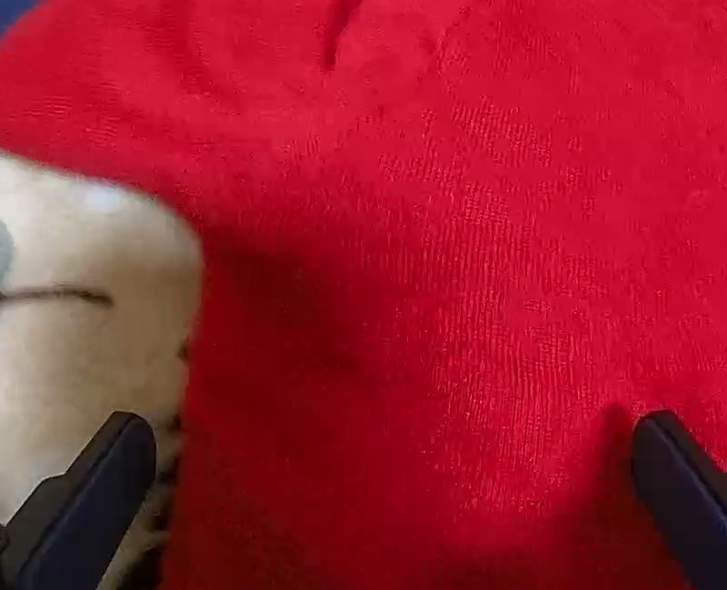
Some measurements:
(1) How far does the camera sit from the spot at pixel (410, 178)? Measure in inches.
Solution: Approximately 5.5 in
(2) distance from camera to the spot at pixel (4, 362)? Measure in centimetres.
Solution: Approximately 13.4 cm
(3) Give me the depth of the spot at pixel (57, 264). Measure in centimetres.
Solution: Approximately 14.5 cm
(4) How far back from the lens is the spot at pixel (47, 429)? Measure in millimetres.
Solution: Approximately 126 mm
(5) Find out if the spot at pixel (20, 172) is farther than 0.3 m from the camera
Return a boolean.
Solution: False
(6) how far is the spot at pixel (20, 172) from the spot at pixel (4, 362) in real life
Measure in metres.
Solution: Approximately 0.069 m
